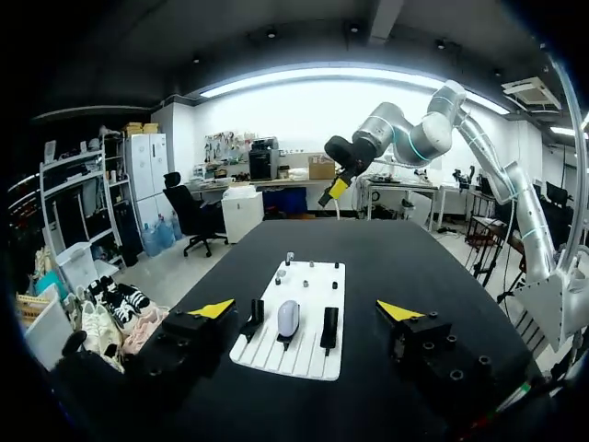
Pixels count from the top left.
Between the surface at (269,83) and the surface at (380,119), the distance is 3.38 m.
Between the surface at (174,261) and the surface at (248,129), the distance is 2.48 m.
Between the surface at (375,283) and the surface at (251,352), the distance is 0.29 m.
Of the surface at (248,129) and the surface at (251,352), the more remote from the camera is the surface at (248,129).
